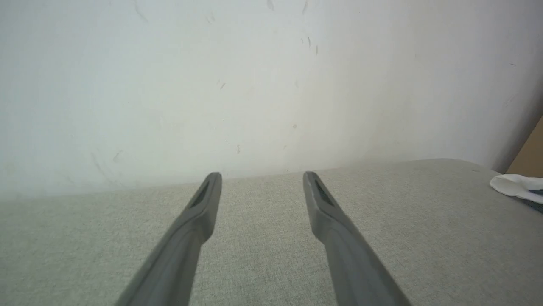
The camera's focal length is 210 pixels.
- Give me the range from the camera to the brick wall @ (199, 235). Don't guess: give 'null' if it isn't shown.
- null
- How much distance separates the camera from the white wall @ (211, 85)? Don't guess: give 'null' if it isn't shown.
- The camera sees the white wall @ (211, 85) at a depth of 361 millimetres.
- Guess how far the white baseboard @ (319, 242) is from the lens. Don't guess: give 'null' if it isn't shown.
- null
